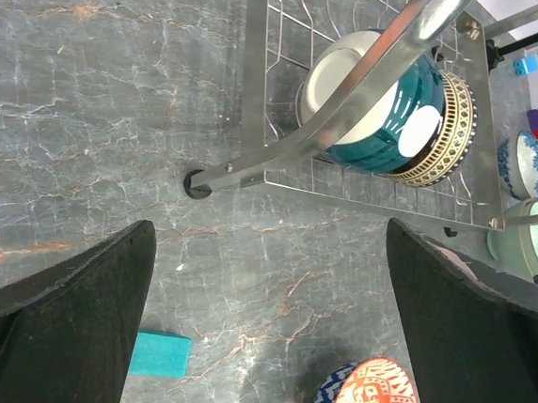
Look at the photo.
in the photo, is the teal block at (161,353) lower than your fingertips Yes.
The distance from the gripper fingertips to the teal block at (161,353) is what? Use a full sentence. The teal block at (161,353) is located 16.2 centimeters from the end effector's fingertips.
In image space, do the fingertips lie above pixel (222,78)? No.
